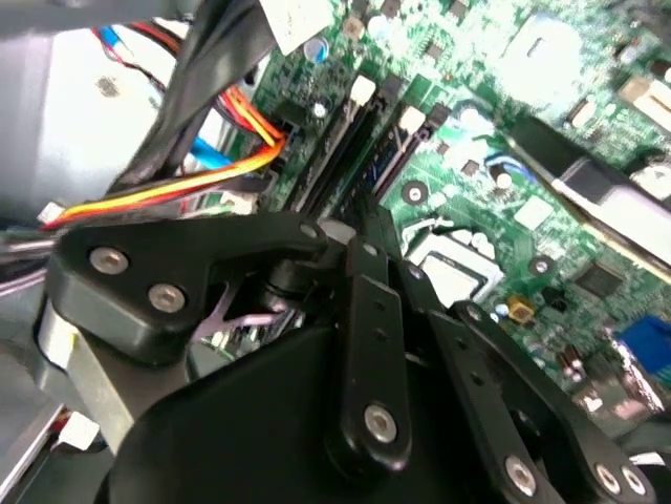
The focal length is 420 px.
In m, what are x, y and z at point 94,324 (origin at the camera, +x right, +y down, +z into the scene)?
(-0.041, 0.013, 0.071)

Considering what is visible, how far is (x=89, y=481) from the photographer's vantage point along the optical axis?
23.9 cm

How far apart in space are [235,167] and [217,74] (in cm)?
4.5

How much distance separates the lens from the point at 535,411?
0.099 meters

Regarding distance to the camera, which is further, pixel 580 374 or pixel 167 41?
pixel 580 374

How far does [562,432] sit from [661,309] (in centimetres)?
17.1

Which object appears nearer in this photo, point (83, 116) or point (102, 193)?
point (83, 116)

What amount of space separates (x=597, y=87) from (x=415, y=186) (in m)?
0.078

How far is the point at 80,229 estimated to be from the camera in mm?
78

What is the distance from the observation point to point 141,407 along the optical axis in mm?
66

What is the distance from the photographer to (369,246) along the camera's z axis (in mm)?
131

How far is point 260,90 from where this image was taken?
16.5 centimetres

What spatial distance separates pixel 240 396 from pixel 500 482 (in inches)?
1.65

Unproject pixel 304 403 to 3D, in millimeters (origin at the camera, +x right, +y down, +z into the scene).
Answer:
(-5, 26, 70)

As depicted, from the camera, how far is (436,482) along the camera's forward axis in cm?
6.7

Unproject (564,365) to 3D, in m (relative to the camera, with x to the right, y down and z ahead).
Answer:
(0.126, 0.064, 0.225)

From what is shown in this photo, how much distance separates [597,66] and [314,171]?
114 millimetres

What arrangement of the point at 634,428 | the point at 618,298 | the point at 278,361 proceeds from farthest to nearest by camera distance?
the point at 618,298 > the point at 634,428 > the point at 278,361

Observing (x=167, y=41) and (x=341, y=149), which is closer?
(x=167, y=41)

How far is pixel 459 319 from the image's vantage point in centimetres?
11.9

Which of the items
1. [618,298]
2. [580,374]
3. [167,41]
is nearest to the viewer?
[167,41]

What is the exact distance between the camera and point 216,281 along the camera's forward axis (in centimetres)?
9.4

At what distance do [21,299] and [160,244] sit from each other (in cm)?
14.1
